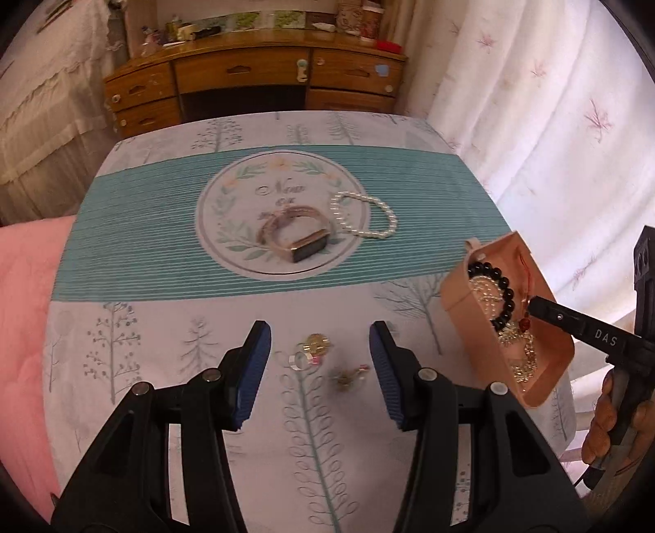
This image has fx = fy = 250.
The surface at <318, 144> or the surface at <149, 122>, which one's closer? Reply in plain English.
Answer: The surface at <318, 144> is closer.
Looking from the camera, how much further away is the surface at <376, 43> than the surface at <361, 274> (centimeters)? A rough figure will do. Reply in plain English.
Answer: 41 cm, approximately.
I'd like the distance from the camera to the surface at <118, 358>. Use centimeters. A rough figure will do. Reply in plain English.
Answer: It's roughly 17 cm from the lens.
